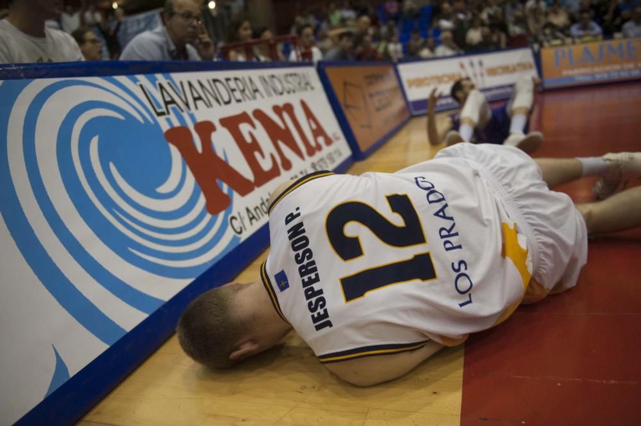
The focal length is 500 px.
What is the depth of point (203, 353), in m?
1.206
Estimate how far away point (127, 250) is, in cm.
139.2
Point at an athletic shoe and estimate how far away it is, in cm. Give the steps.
Location: (525, 141)
Endpoints: (503, 141), (542, 141)
Span in pixels = 542 - 503 = 39 px
Actual span ≈ 18.7 cm
Distance = focal length * actual span / span in pixels = 500 * 18.7 / 39 = 239.7 cm
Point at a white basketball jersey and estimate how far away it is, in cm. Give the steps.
Location: (393, 259)
Endpoints: (261, 268), (524, 249)
Span in pixels = sqrt((524 - 261)^2 + (268 - 249)^2) = 264 px
Actual span ≈ 59.9 cm
Distance = focal length * actual span / span in pixels = 500 * 59.9 / 264 = 113.4 cm
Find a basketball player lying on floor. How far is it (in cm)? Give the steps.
Location: (488, 118)
Endpoints: (427, 118), (529, 116)
Span in pixels = sqrt((529 - 427)^2 + (118 - 116)^2) = 102 px
Actual span ≈ 55.9 cm
Distance = focal length * actual span / span in pixels = 500 * 55.9 / 102 = 274.0 cm
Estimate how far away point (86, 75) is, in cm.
144.6
